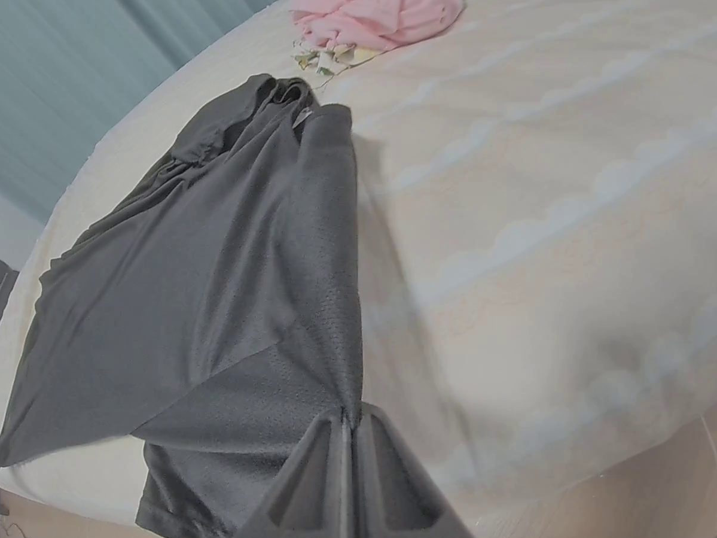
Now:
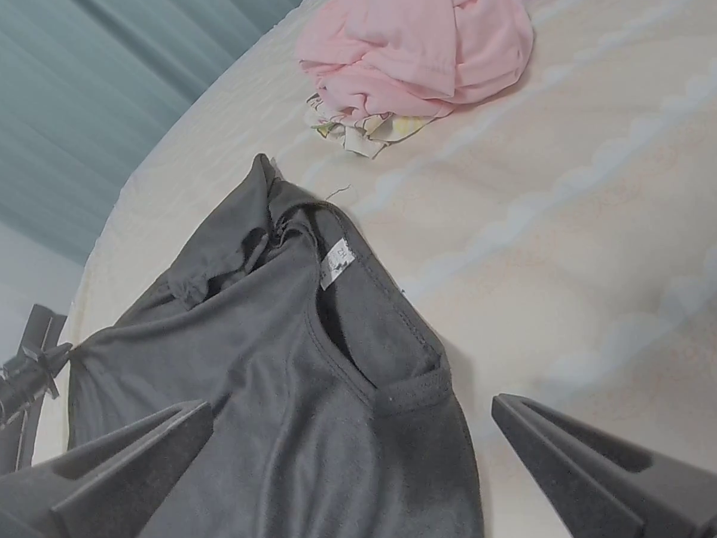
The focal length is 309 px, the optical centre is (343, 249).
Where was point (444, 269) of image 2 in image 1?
[376, 118]
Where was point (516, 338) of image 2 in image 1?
[417, 139]
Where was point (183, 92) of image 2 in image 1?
[172, 61]
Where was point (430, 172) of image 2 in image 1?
[375, 76]
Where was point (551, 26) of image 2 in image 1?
[480, 1]
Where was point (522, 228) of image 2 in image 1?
[428, 93]
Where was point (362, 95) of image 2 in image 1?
[336, 31]
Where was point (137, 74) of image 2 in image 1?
[130, 36]
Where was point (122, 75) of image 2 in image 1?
[115, 35]
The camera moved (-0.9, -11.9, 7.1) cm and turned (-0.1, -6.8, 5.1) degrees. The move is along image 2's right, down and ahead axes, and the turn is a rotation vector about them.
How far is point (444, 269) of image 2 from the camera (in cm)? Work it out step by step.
Match in image 1: (376, 118)
Lens distortion: small
Without the rotation = (376, 118) rotated by (0.1, 6.8, -5.1) degrees = (402, 111)
Parallax in y = 111 - 269 = -158 px
Pixels from centre = 111 - 249 = -138 px
Depth = (focal length * move down - pixels from centre * move ahead) / parallax = (309 * (-11.9) - (-138) * 7.1) / (-158) = (-3677.1 - (-979.8)) / (-158) = -2697.3 / (-158) = 17.1 cm
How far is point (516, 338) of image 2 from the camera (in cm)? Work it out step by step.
Match in image 1: (417, 139)
Lens distortion: too large to triangulate
Depth: about 12.2 cm
